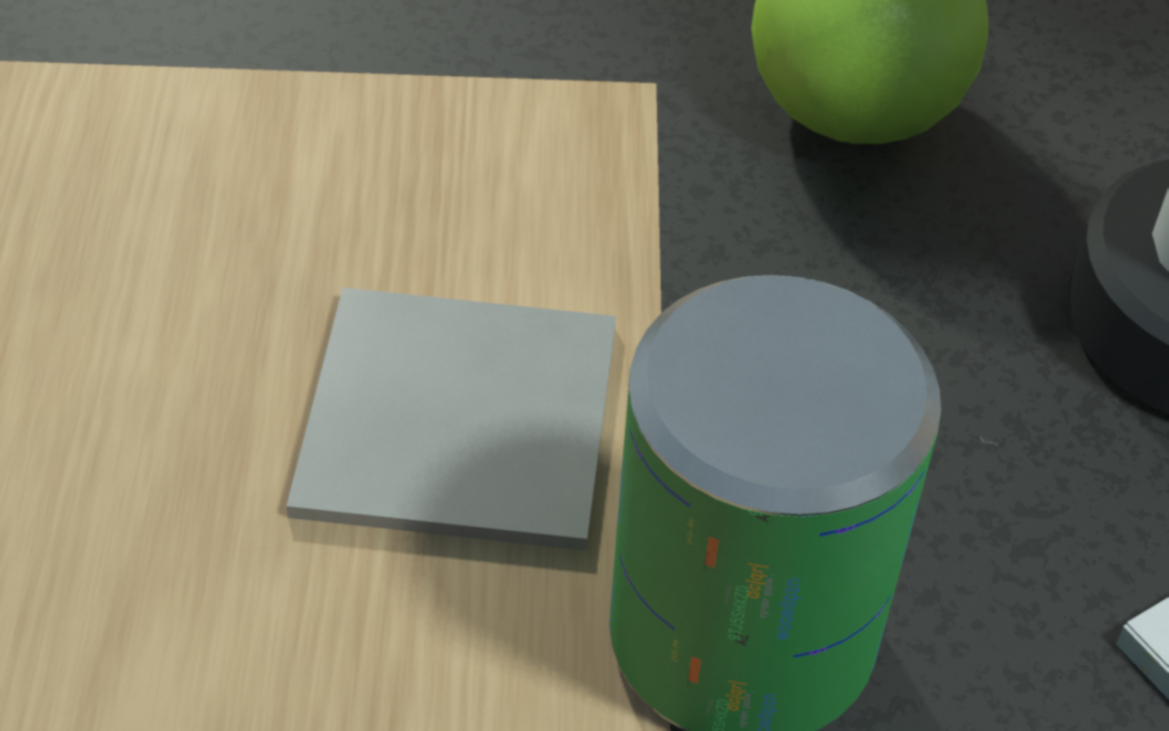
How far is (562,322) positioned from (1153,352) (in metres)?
0.179

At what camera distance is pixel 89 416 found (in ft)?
1.938

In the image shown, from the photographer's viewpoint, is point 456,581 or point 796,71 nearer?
point 456,581

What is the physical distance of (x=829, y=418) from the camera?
45.7 centimetres

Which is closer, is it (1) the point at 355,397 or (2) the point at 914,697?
(2) the point at 914,697

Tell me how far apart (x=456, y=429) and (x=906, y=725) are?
0.514 ft

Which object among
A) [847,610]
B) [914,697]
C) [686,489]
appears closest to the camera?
[686,489]

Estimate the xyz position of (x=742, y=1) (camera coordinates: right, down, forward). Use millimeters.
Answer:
(58, -135, 732)

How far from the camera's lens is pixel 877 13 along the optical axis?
0.628 m

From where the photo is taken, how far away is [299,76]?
69.5cm

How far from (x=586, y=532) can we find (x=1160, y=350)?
18.0 centimetres

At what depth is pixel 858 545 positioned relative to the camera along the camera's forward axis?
0.460 metres

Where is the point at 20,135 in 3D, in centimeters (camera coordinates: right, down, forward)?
(-19.1, -7.8, 67.0)

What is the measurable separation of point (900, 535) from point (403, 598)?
15.0 centimetres

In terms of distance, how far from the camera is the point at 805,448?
1.480ft

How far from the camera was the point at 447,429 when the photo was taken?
0.585m

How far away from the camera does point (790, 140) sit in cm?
68.3
